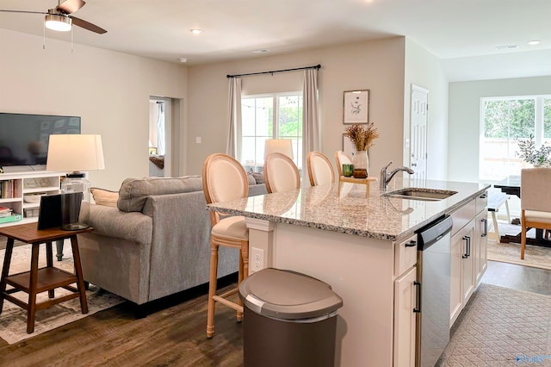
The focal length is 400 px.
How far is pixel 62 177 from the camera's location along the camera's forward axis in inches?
223

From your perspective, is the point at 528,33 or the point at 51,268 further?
the point at 528,33

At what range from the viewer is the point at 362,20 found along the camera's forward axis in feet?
15.5

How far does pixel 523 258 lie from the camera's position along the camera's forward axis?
14.4 feet

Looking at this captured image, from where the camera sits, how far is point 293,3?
13.7 ft

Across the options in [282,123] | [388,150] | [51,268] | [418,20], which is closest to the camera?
[51,268]

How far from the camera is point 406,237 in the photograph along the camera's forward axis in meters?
1.63

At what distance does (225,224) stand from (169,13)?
322 centimetres

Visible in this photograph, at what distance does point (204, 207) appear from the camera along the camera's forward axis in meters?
3.10

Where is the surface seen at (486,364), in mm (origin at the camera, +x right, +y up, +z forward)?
(1208, -1036, 2268)

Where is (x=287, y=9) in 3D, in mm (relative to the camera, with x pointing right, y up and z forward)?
(138, 1913, 4375)

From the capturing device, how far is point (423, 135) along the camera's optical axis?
6.23 m

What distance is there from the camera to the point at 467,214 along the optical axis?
2.68 meters

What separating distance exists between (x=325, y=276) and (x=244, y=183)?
3.57 ft

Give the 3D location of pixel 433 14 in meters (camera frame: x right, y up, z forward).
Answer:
(1.79, 1.92, 4.50)

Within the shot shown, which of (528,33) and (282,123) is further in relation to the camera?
(282,123)

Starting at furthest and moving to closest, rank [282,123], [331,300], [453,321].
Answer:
[282,123], [453,321], [331,300]

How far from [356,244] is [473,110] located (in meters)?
7.32

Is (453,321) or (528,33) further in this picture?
(528,33)

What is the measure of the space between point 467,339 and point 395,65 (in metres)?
3.95

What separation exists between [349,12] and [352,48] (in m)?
1.43

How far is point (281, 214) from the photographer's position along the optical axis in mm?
1865

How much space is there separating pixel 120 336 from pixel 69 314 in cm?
57
